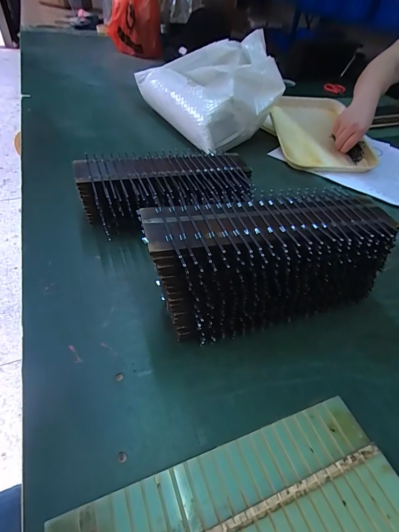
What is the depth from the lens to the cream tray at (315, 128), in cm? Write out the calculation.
Opposite edges: (271, 107), (376, 165)
Actual span across the view ≈ 30.5 cm
Span in pixels = √((376 − 271)² + (165 − 107)²) = 120 px
Focal length ≈ 290 px
Depth = focal length × actual span / span in pixels = 290 × 30.5 / 120 = 73.7 cm
